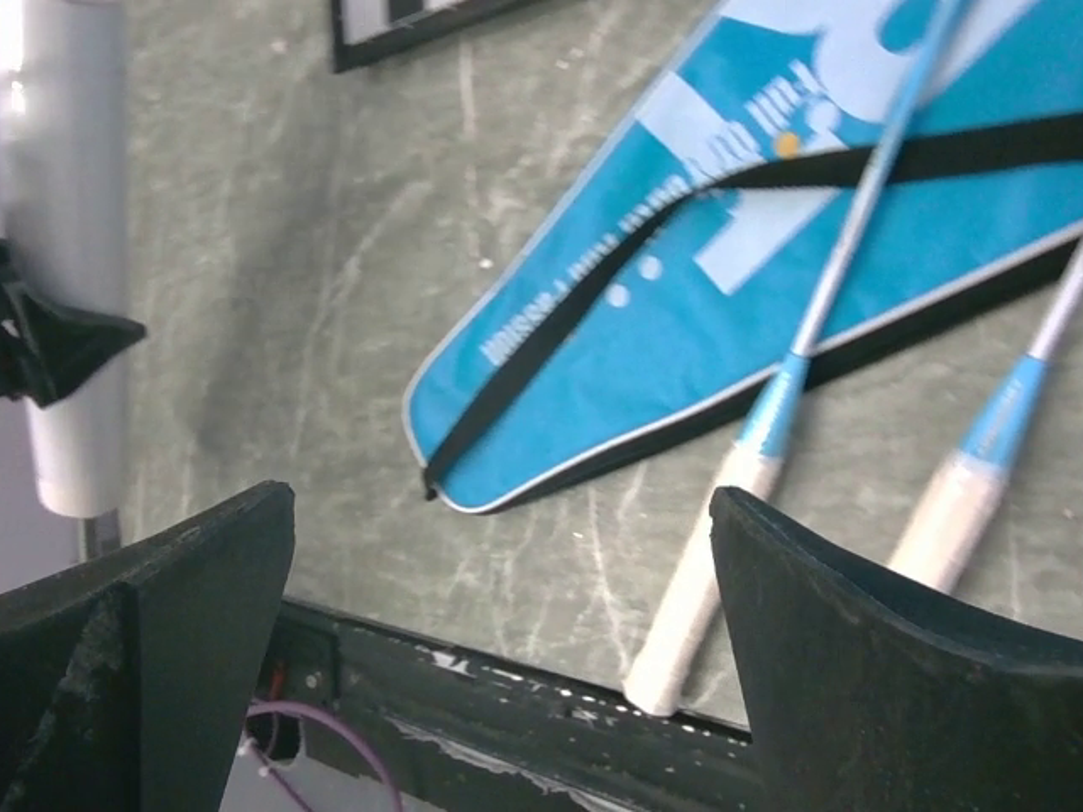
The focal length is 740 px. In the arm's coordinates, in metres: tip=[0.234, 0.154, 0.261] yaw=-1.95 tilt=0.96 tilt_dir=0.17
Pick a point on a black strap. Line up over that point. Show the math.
Black strap: pixel (1078, 136)
Where the gripper would land: (831, 399)
Offset right in the image ≈ 0.090 m
Offset up in the image ≈ 0.105 m
Image right, in the arm's axes = (cos(yaw), sin(yaw)) = (cos(-1.95), sin(-1.95)) = (-0.370, -0.929)
Image up, in the arm's axes = (-sin(yaw), cos(yaw)) = (0.929, -0.370)
Move = offset right * image right + offset up * image up = 0.090 * (-0.370, -0.929) + 0.105 * (0.929, -0.370) = (0.064, -0.122) m
Goal = tip + move = (0.234, 0.154) + (0.064, -0.122) = (0.298, 0.032) m
Length of the move = sqrt(0.064^2 + (-0.122)^2) = 0.138 m
Lined up already (within 0.02 m)? 0.138 >= 0.02, so no
